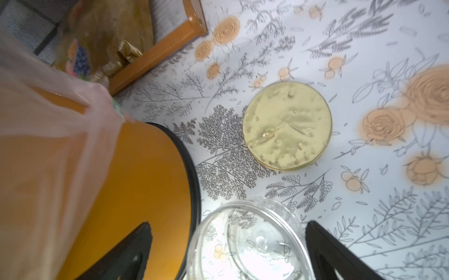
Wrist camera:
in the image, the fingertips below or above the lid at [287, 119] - Below.
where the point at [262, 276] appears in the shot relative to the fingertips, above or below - Below.
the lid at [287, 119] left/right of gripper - Right.
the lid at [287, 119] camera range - 0.15 metres.
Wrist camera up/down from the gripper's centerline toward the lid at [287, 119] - Up.
